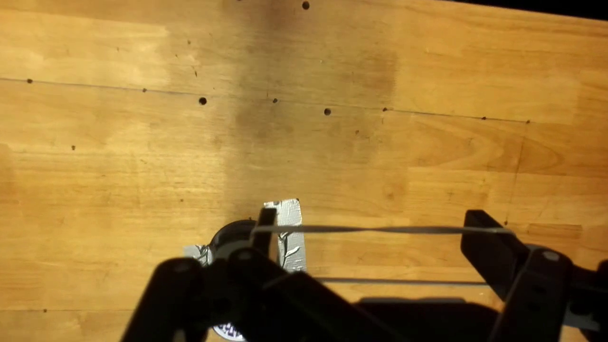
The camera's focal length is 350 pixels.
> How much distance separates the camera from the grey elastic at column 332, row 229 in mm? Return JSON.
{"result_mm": 489}
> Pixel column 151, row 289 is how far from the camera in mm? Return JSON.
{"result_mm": 97}
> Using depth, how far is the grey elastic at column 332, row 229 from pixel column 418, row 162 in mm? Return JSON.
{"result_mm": 154}
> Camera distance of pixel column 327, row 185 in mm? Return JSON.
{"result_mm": 482}
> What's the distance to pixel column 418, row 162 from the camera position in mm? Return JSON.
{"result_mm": 491}
